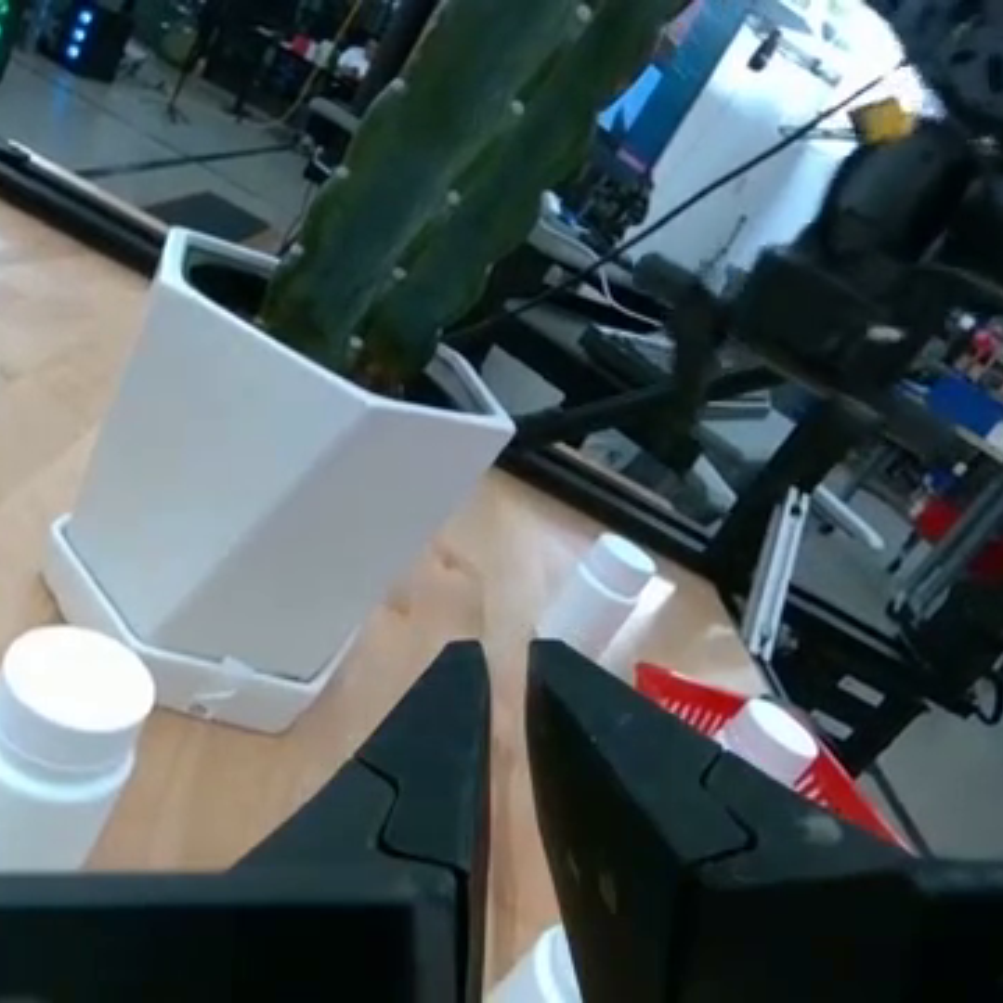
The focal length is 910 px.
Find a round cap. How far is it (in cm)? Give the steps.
Location: (71, 697)
Endpoints: (0, 673), (139, 724)
Span in the image = √((139 − 0)² + (724 − 673)²) = 148 px
Actual span ≈ 3.3 cm
Depth = focal length × actual span / span in the image = 910 × 3.3 / 148 = 20.3 cm
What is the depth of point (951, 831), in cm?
272.8
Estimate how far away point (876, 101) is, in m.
0.454
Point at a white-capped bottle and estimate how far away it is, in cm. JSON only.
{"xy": [48, 750], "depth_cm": 20.3}
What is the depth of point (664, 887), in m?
0.062
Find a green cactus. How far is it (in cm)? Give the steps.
Location: (438, 115)
Endpoints: (364, 126), (453, 188)
Span in the image = √((453 − 364)² + (188 − 126)²) = 108 px
Actual span ≈ 3.3 cm
Depth = focal length × actual span / span in the image = 910 × 3.3 / 108 = 27.8 cm
